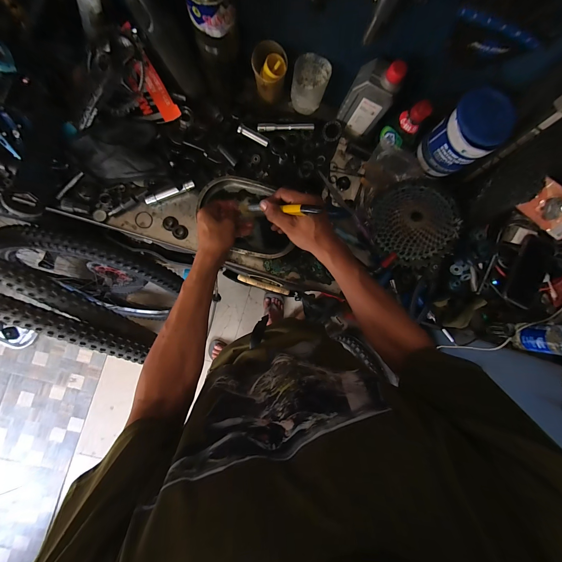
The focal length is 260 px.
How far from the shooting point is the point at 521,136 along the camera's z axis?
454 mm

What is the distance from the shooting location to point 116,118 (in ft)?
1.691

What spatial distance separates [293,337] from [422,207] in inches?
15.15

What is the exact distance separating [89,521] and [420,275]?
630mm

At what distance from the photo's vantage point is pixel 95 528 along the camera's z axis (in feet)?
0.654

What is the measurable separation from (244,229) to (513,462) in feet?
1.520

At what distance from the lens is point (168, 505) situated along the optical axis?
19.5 cm

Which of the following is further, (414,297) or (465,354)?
(465,354)

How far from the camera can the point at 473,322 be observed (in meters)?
0.603

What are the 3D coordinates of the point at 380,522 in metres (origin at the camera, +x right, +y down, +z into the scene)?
(0.061, 0.149, 0.161)

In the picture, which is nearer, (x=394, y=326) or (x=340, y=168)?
(x=394, y=326)

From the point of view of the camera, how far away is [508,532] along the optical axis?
0.152 m

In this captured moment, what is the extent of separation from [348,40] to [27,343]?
1780 mm

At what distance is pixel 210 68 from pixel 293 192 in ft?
1.091

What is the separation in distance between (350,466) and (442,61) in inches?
23.02

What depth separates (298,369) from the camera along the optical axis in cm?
34.7

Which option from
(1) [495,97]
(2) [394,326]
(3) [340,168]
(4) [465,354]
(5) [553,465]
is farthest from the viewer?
(4) [465,354]

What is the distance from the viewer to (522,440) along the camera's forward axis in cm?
20.5

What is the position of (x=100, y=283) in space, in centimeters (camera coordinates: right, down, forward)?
(-71.5, 1.2, 103.2)

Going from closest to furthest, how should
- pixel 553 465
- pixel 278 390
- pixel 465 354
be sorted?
pixel 553 465
pixel 278 390
pixel 465 354

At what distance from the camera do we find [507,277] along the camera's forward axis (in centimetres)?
56.6

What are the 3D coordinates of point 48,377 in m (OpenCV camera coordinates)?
(-1.158, 0.483, 1.300)

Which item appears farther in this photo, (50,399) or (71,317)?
(50,399)
